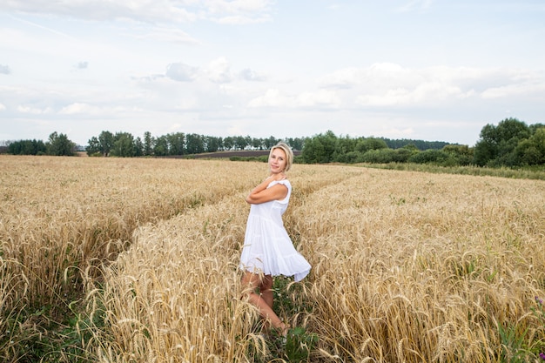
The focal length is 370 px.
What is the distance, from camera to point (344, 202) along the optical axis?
10.8 meters

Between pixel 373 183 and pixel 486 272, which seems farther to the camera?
pixel 373 183

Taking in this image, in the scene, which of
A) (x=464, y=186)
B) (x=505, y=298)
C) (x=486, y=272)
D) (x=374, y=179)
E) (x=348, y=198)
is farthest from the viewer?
(x=374, y=179)

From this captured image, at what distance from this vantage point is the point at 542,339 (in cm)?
325

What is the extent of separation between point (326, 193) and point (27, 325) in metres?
10.1

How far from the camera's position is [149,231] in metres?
6.12

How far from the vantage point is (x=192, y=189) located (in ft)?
46.1

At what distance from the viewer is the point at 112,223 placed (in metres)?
7.80

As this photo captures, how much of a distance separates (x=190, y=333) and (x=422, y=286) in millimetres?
2224

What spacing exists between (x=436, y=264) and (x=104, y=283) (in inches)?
198

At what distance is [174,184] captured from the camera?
1562 centimetres

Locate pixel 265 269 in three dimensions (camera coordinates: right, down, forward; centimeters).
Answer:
(-8, 110, 459)

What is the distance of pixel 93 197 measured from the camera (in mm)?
10422

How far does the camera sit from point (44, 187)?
45.5ft

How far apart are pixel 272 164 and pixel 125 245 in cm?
489

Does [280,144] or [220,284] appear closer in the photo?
[220,284]

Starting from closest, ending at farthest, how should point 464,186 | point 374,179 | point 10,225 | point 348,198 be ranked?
1. point 10,225
2. point 348,198
3. point 464,186
4. point 374,179

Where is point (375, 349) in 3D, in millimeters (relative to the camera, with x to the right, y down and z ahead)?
(918, 1495, 3270)

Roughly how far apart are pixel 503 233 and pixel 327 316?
12.0ft

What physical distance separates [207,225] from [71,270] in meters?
2.29

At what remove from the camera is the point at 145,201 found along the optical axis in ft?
34.1

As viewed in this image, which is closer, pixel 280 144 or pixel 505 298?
pixel 505 298

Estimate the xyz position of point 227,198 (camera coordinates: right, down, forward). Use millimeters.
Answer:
(-1599, 590, 13102)
